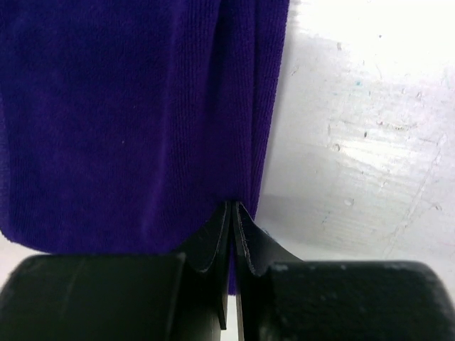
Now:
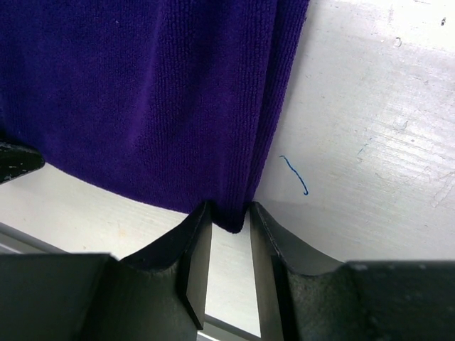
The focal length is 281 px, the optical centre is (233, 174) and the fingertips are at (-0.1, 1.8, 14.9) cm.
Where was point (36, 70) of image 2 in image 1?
[52, 175]
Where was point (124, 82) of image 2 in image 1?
[130, 183]
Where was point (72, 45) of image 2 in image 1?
[85, 157]
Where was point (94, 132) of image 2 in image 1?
[106, 222]
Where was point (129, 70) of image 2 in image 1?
[134, 175]
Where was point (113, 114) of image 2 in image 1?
[122, 207]
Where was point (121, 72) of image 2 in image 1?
[127, 176]
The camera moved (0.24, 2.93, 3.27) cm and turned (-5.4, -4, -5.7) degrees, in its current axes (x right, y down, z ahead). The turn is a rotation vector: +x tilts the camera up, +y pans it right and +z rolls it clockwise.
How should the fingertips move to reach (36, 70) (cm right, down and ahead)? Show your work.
Same point in image 1: (52, 175)
Lens distortion: small
Corrected for the turn = (52, 175) rotated by (5.4, 4, 5.7) degrees = (80, 133)
Parallax in y = 133 - 70 = 63 px
Pixels from centre = 133 - 174 = -41 px
Depth = (focal length × move down - pixels from centre × move ahead) / parallax = (281 × 2.93 - (-41) × 3.27) / 63 = (823.33 - (-134.07)) / 63 = 957.4 / 63 = 15.2 cm
Right of the camera ≈ -10.8 cm
Down from the camera ≈ -5.7 cm
Offset = (right, down, depth) - fingertips = (-10.8, -5.7, 15.2) - (-0.1, 1.8, 14.9) = (-10.7, -7.5, 0.3) cm
Between the fingers? no
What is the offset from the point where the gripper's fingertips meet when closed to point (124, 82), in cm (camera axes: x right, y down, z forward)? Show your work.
Same point in image 1: (130, 183)
Lens distortion: small
Corrected for the turn = (130, 183) rotated by (5.4, 4, 5.7) degrees = (152, 147)
Parallax in y = 147 - 82 = 65 px
Pixels from centre = 147 - 174 = -27 px
Depth = (focal length × move down - pixels from centre × move ahead) / parallax = (281 × 2.93 - (-27) × 3.27) / 65 = (823.33 - (-88.29)) / 65 = 911.62 / 65 = 14.0 cm
Right of the camera = (x - centre x) × depth / focal length = (124 - 233) × 14.0 / 281 = -5.4 cm
Down from the camera = (y - centre y) × depth / focal length = (82 - 174) × 14.0 / 281 = -4.6 cm
Offset = (right, down, depth) - fingertips = (-5.4, -4.6, 14.0) - (-0.1, 1.8, 14.9) = (-5.3, -6.4, -0.9) cm
Between the fingers? no
